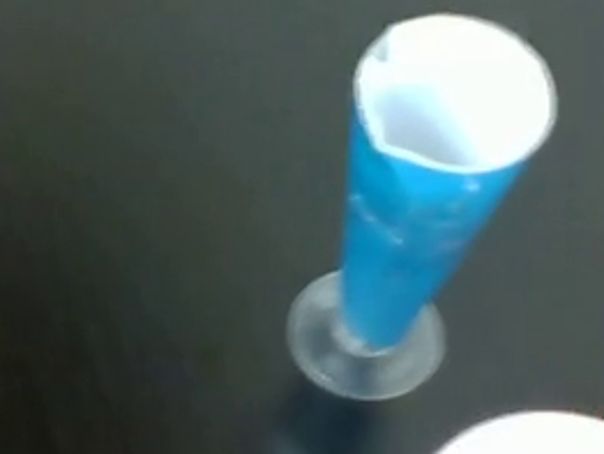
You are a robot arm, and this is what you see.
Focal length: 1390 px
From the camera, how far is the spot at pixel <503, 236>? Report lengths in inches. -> Its depth is about 20.4in.
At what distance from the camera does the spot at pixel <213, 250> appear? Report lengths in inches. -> Around 19.3in.
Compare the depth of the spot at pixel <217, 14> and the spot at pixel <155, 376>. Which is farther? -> The spot at pixel <217, 14> lies farther out.
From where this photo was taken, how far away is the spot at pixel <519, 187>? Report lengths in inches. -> Depth: 21.1in.
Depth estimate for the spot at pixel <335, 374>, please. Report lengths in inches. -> Close to 18.4in.
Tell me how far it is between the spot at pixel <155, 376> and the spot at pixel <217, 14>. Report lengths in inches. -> Straight line: 6.7in.
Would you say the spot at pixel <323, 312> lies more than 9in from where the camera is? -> Yes.
